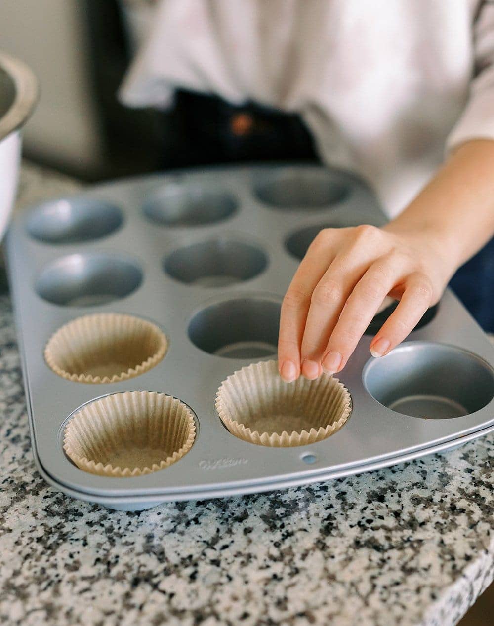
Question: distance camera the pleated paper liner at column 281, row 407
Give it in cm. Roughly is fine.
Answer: 54 cm

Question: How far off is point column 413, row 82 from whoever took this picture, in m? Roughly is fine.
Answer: 0.64 m

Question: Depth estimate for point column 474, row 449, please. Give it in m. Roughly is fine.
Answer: 0.50 m

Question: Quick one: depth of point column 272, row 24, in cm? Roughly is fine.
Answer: 67 cm

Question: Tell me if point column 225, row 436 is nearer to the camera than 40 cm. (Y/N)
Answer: N

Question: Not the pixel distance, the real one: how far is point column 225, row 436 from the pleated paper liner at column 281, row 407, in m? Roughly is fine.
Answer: 0.07 m

